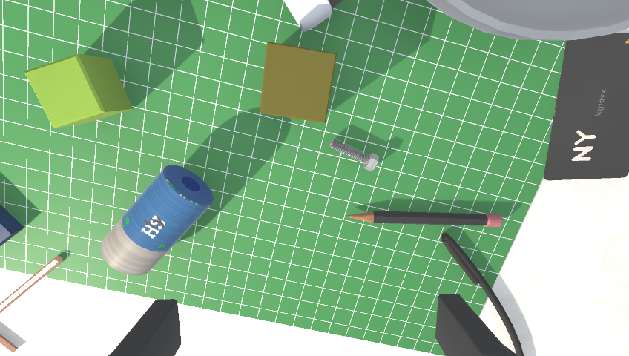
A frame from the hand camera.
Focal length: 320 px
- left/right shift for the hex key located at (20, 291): 19.4 cm to the left.
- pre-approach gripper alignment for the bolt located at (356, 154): 2.9 cm to the right, 4.6 cm up.
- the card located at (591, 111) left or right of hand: Right.
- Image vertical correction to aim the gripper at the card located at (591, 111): Up.
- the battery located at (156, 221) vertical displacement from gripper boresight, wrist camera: 1.2 cm up.
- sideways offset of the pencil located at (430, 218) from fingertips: 7.7 cm to the right.
